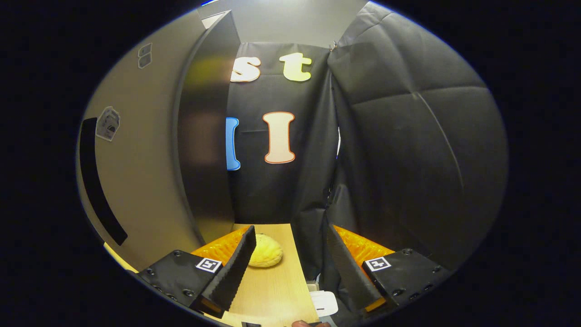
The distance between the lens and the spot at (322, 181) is 73.4 centimeters.
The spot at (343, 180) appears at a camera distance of 69.2 centimeters.
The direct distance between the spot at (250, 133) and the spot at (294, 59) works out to 57.8 centimeters.
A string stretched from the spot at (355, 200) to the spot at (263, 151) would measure 49.4 centimeters.
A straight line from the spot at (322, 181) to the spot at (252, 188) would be 35.6 centimeters long.
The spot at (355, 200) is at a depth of 59.0 centimeters.
